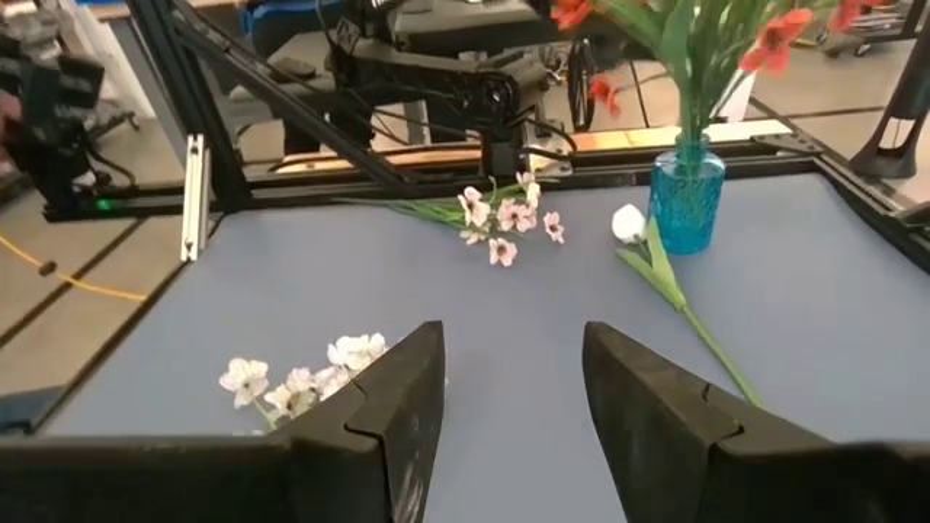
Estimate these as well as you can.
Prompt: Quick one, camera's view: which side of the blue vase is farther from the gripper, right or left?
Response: right

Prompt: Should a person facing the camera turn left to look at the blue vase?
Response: yes

